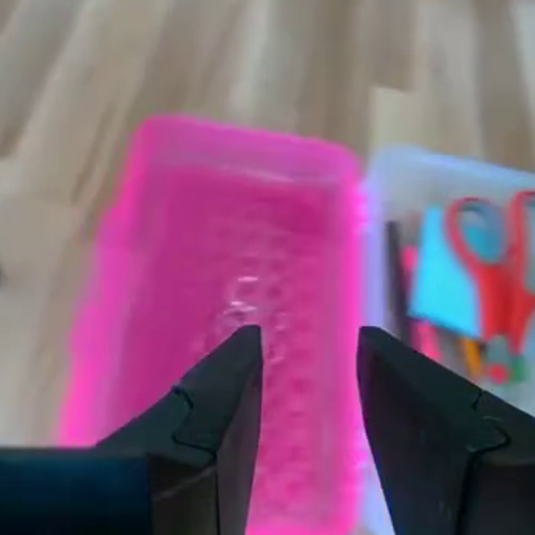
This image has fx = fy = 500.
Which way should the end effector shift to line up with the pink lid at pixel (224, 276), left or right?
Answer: left
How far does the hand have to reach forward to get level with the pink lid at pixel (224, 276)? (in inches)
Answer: 6.8
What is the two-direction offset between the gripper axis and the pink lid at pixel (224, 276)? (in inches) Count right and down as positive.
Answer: (-1.5, 1.9)
